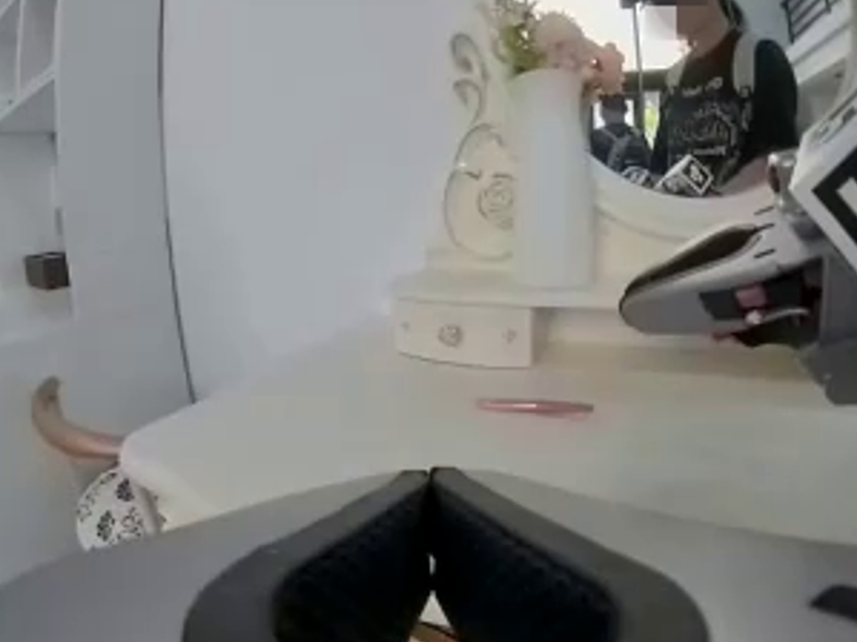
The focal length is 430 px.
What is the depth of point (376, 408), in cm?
40.2
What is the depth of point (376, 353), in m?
0.540
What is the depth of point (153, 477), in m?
0.298
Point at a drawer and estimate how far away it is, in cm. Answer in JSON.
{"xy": [428, 328], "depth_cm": 50.1}
